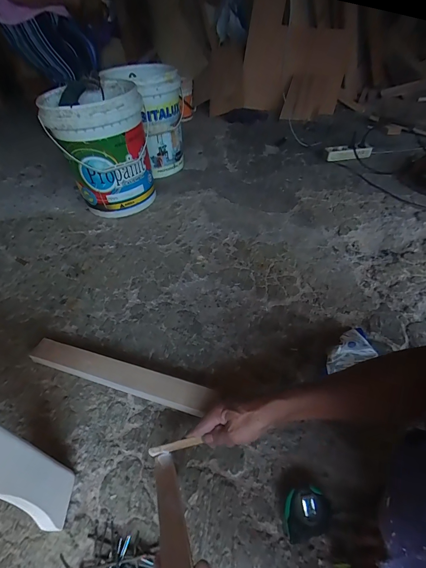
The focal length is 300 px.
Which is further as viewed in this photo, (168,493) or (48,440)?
(48,440)

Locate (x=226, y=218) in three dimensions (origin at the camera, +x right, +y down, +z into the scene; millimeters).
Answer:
(47, -230, 1031)

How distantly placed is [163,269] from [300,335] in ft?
1.412

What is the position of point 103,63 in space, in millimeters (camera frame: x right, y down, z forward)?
(-564, -1141, 1525)

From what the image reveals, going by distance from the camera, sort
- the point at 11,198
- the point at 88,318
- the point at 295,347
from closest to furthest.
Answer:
the point at 295,347 → the point at 88,318 → the point at 11,198

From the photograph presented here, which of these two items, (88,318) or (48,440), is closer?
(48,440)

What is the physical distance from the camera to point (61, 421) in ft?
1.902

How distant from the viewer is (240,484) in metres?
0.489

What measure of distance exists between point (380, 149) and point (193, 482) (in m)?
1.476

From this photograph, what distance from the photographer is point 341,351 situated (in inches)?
23.57

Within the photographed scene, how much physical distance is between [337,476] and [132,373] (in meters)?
0.401

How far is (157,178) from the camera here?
1.199m

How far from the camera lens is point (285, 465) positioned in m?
0.509

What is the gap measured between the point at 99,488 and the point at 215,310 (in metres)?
0.438

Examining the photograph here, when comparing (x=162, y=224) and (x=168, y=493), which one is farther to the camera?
(x=162, y=224)

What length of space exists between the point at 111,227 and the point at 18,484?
814mm

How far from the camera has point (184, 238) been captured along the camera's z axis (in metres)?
0.968

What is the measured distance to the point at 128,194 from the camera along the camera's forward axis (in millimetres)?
1020

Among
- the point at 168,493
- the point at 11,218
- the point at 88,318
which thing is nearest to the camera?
the point at 168,493

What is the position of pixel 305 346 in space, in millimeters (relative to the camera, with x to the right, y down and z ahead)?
(208, 141, 666)

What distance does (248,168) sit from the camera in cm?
127.3

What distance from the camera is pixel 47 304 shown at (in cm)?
79.8

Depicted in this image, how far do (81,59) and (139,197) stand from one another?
0.820m
